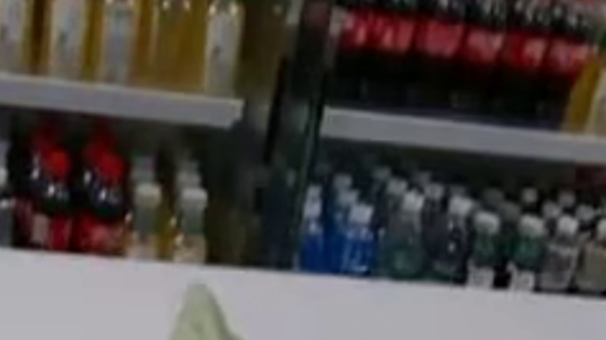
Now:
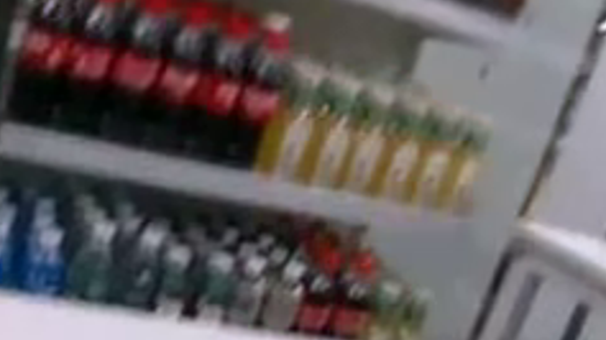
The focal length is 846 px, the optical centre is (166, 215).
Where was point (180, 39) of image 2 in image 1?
[483, 0]
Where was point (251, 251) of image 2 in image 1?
[558, 212]
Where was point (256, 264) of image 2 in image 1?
[568, 226]
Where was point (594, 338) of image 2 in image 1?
out of view
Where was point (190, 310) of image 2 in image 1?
[501, 278]
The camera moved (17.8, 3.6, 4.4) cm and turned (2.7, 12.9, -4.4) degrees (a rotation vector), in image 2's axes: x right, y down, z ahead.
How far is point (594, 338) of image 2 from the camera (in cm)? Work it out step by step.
Same point in image 1: out of view, so can't triangulate
Depth by eye ≈ 265.5 cm
